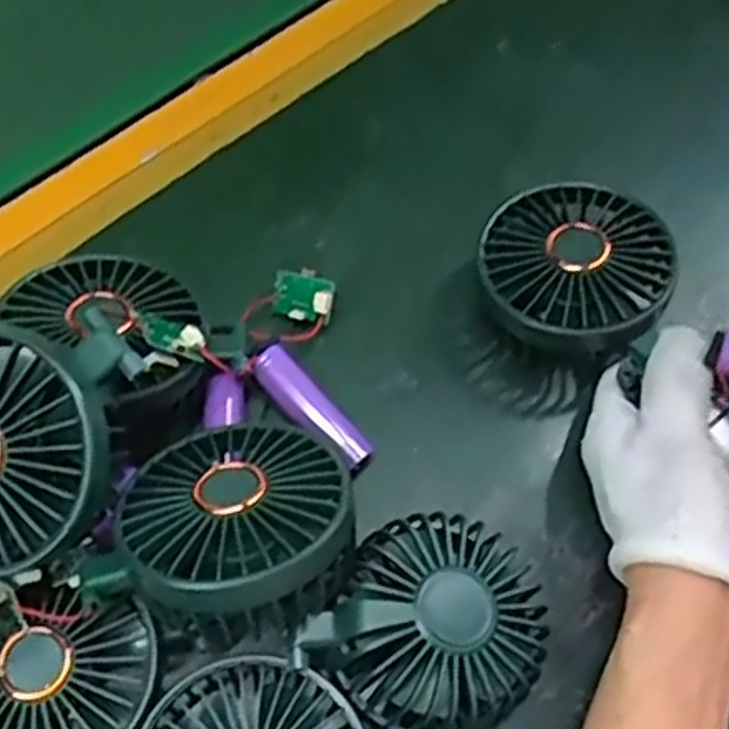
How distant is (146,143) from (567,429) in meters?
0.257

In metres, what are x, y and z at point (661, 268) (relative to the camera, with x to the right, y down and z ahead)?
(0.129, -0.042, 0.405)

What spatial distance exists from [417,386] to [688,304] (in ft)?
0.474

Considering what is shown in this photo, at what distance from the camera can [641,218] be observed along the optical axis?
425 mm

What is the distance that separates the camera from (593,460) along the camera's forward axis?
383 millimetres

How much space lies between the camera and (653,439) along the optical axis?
0.358m

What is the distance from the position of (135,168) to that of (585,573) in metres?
0.300

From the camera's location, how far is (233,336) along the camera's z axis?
0.421 meters

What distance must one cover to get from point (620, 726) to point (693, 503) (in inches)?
3.41

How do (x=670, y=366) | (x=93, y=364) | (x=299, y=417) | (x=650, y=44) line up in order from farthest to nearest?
(x=650, y=44) → (x=299, y=417) → (x=670, y=366) → (x=93, y=364)

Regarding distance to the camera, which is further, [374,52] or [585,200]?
[374,52]

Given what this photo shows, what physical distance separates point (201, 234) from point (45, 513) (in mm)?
217

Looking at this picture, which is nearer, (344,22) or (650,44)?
(344,22)

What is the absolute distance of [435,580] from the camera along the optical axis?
13.90 inches

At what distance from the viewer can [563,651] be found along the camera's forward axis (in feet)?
1.290

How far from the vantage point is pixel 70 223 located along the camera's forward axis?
0.480m

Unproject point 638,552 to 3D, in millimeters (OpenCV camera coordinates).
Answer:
(103, 71, 346)

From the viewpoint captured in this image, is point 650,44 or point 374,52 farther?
point 650,44

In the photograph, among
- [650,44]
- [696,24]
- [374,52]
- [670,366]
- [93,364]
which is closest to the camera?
[93,364]

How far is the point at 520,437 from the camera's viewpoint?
1.458ft

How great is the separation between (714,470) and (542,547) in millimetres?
89

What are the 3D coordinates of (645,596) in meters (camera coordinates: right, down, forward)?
(0.105, 0.087, 0.343)

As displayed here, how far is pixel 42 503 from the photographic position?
0.318 metres
